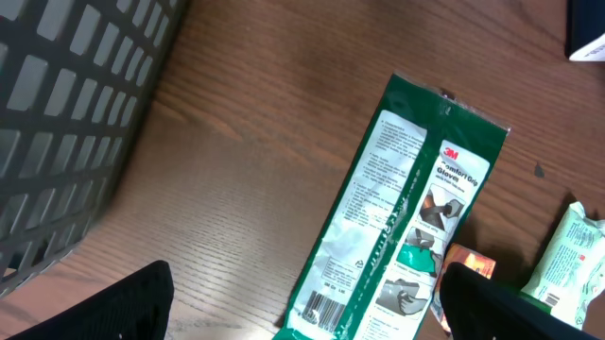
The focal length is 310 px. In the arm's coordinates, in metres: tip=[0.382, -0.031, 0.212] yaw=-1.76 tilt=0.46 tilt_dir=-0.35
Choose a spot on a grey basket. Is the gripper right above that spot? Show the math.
Grey basket: at (85, 46)
Spot straight below the gripper: (286, 201)
Offset right in the picture ~ -0.115 m
Offset up in the picture ~ 0.100 m
Picture right, in the arm's axes = (cos(yaw), sin(yaw)) = (cos(-1.76), sin(-1.76)) = (-0.188, -0.982)
Picture up, in the arm's axes = (-sin(yaw), cos(yaw)) = (0.982, -0.188)
Move = offset right * picture right + offset up * picture up = -0.115 * (-0.188, -0.982) + 0.100 * (0.982, -0.188) = (0.120, 0.094) m
Goal = tip + move = (0.382, -0.031) + (0.120, 0.094) = (0.502, 0.063) m
Distance to move = sqrt(0.120**2 + 0.094**2) = 0.152 m
Lined up (within 0.02 m)? 0.152 >= 0.02, so no
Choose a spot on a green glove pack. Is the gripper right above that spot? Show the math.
Green glove pack: at (431, 144)
Spot straight below the gripper: (286, 201)
Offset right in the picture ~ 0.147 m
Offset up in the picture ~ 0.061 m
Picture right, in the arm's axes = (cos(yaw), sin(yaw)) = (cos(-1.76), sin(-1.76)) = (-0.188, -0.982)
Picture up, in the arm's axes = (-sin(yaw), cos(yaw)) = (0.982, -0.188)
Move = offset right * picture right + offset up * picture up = 0.147 * (-0.188, -0.982) + 0.061 * (0.982, -0.188) = (0.032, -0.156) m
Goal = tip + move = (0.382, -0.031) + (0.032, -0.156) = (0.414, -0.187) m
Distance to move = sqrt(0.032**2 + (-0.156)**2) = 0.159 m
Lined up (within 0.02 m)? 0.159 >= 0.02, so no
